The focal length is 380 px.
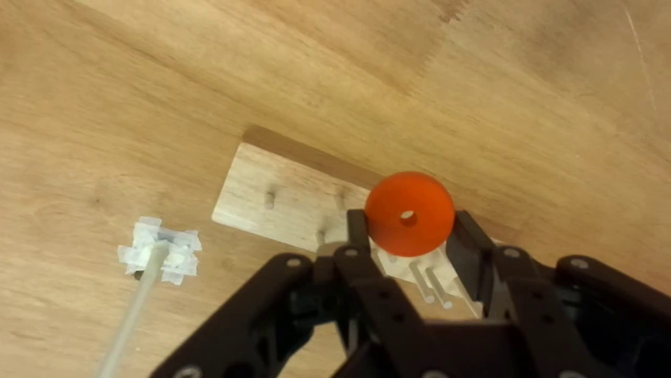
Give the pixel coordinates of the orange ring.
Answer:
(409, 202)

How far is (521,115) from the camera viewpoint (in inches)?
9.87

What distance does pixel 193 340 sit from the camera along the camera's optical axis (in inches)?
3.42

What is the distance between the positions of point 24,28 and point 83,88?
0.113 ft

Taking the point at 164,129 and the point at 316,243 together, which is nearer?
the point at 164,129

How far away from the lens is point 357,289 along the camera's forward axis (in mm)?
99

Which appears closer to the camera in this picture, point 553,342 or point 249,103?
point 553,342

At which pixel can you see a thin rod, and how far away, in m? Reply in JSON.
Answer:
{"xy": [142, 293], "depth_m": 0.211}

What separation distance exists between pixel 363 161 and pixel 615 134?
181mm

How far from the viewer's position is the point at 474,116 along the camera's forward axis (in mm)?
246

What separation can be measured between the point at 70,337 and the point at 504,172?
319mm

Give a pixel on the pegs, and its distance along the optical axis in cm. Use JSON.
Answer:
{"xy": [269, 200], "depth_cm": 24.0}

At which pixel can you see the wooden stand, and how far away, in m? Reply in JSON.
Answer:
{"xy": [296, 207], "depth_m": 0.247}

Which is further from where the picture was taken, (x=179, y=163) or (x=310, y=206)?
(x=310, y=206)

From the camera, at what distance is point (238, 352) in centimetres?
8.4

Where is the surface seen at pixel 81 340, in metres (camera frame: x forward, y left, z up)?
(0.266, 0.176, -0.103)

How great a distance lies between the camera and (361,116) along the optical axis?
0.233m

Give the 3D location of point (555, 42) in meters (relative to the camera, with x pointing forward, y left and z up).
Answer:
(0.234, -0.133, 0.090)

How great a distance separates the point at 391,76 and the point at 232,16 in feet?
0.305

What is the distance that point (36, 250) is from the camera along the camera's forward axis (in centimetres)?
23.3

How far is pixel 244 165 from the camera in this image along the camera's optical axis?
0.224m
